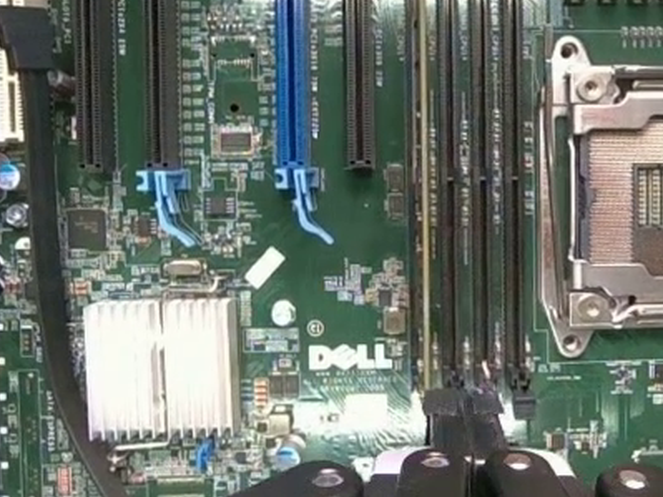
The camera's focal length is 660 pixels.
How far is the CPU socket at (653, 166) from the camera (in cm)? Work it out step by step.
Real size ~ 8.4 cm
Edge pixels: (650, 68), (658, 328)
Size in pixels = sqrt((658 - 650)**2 + (328 - 68)**2) = 260 px
Depth = focal length * real size / size in pixels = 660 * 8.4 / 260 = 21.3 cm
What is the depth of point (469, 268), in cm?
21.0
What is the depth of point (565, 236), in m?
0.212
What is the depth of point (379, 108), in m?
0.210
